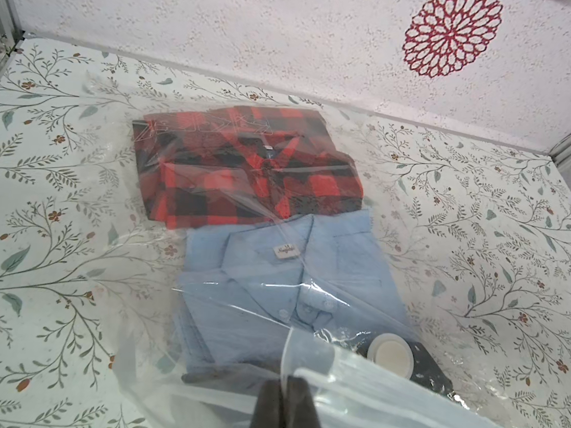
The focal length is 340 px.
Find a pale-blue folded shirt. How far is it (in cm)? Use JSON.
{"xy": [291, 281], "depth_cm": 42.6}
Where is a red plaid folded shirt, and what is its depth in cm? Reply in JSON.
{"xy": [250, 171], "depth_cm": 50.5}
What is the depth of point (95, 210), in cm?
41.7
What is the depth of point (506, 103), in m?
0.744
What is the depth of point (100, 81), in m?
0.525
